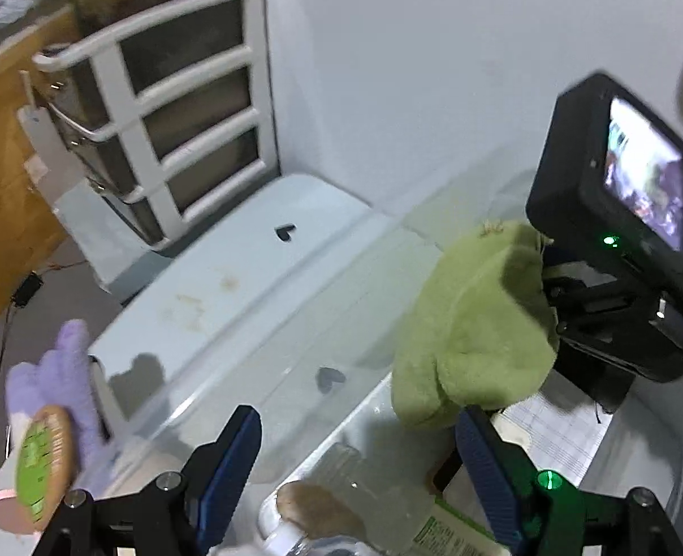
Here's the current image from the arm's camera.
(1) quick check: the spot at pixel column 314, row 60 or the spot at pixel column 522, row 410 closer to cam?
Solution: spot at pixel column 522, row 410
(2) quick check: the spot at pixel column 541, row 191 or the spot at pixel column 285, row 399 closer to cam?
Solution: spot at pixel column 541, row 191
(3) quick check: the spot at pixel column 236, row 153 or the spot at pixel column 344, row 394 closer to cam?
Solution: spot at pixel column 344, row 394
